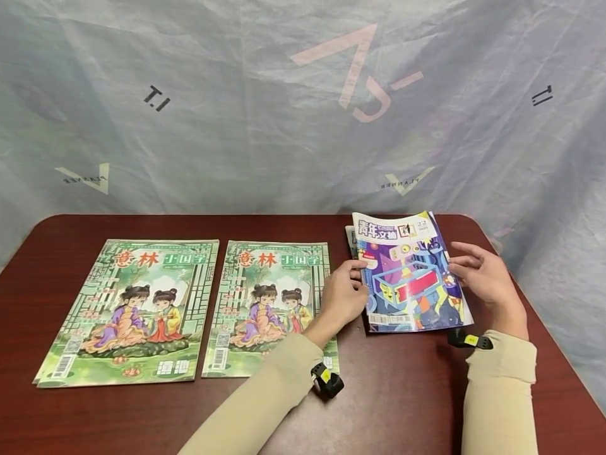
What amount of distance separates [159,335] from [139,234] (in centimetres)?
25.7

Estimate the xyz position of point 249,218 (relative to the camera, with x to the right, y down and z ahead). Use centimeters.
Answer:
(-12.5, -2.2, 70.1)

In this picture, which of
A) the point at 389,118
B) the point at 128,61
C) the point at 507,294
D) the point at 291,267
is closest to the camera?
the point at 128,61

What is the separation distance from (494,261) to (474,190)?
271mm

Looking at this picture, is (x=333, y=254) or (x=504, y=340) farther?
(x=333, y=254)

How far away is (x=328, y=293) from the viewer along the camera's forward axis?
1.545 feet

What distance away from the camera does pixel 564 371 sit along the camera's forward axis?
48.1 cm

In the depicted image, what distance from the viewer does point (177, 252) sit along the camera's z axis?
1.976 feet

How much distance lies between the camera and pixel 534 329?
0.534m

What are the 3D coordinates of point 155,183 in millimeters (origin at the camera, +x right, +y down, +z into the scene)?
(-284, -94, 585)

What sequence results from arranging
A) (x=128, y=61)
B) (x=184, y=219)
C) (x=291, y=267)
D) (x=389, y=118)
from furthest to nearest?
1. (x=184, y=219)
2. (x=291, y=267)
3. (x=389, y=118)
4. (x=128, y=61)

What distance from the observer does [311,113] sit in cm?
45.5

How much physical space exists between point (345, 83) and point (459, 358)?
1.719ft

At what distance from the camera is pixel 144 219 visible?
0.675 metres

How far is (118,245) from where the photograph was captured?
1.979ft

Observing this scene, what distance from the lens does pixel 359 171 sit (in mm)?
590

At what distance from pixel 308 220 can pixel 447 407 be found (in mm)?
464

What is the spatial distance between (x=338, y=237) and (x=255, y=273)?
202 mm

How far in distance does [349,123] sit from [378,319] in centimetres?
36.9

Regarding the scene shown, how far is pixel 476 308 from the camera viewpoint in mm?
546

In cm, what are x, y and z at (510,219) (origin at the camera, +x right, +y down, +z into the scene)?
(48.9, -2.0, 69.4)

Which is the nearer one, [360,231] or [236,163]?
[236,163]
